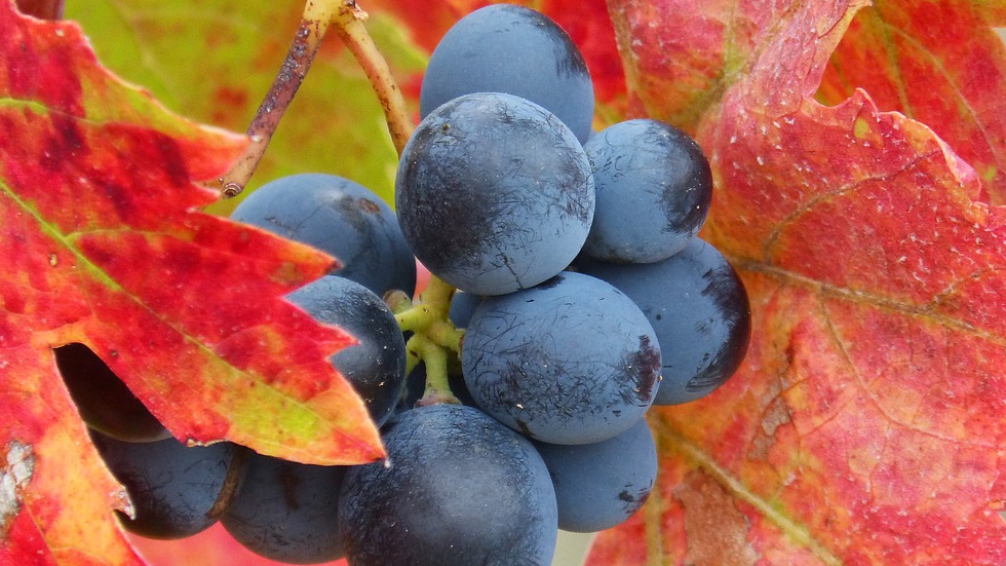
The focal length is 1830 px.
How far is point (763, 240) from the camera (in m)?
0.134
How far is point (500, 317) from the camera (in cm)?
12.1
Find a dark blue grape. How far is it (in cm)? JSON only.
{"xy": [451, 523], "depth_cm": 11.6}
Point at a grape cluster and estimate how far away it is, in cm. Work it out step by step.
Position in the image: (473, 347)
Endpoints: (279, 557), (662, 126)
Apparent span = sqrt((662 - 279)^2 + (557 - 126)^2) = 577 px
Real span: about 3.8 cm
Distance = focal length * real span / apparent span = 1830 * 3.8 / 577 = 12.1 cm
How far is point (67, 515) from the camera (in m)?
0.114
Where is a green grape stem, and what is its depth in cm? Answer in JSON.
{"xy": [431, 339], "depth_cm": 12.9}
